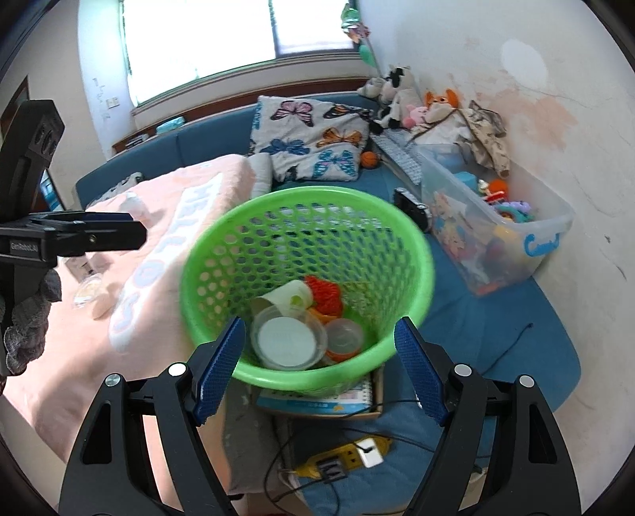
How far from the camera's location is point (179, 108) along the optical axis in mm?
1530

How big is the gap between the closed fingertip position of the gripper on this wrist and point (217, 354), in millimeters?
61

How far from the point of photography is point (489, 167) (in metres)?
0.612

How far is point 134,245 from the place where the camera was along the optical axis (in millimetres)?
123

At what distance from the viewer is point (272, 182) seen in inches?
42.97

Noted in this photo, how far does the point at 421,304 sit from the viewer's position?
19.1 cm

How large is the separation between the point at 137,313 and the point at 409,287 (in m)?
0.310

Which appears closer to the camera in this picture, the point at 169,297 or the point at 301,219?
the point at 169,297

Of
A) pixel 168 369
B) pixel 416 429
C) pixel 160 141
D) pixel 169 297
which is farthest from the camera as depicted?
pixel 160 141

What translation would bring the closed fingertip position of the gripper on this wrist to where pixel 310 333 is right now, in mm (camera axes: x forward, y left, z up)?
(176, 13, -64)

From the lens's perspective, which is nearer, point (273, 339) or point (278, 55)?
point (273, 339)

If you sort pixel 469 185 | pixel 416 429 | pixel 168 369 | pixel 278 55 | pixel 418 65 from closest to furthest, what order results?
pixel 168 369, pixel 416 429, pixel 469 185, pixel 418 65, pixel 278 55

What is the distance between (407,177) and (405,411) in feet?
2.641

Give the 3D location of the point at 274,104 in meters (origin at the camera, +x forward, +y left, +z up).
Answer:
(1.036, 0.226, 0.750)

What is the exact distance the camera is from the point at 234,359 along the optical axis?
0.097 m

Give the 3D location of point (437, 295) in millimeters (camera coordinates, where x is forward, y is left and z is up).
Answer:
(539, -286, -96)

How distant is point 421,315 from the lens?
184 millimetres

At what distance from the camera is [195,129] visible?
1109 mm

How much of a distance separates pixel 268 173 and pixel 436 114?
0.745 meters

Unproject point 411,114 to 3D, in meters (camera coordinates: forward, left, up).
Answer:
(0.895, -0.404, 0.626)

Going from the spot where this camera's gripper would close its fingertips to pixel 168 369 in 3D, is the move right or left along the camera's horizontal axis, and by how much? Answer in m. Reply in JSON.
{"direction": "left", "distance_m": 0.055}

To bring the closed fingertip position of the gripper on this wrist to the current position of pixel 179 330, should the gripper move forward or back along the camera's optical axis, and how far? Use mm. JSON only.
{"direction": "forward", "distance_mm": 76}

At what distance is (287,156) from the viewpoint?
1.079 metres

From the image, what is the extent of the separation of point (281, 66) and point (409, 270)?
1963 millimetres

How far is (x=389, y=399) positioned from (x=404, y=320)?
0.375 m

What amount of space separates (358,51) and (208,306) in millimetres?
2185

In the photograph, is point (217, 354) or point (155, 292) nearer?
point (217, 354)
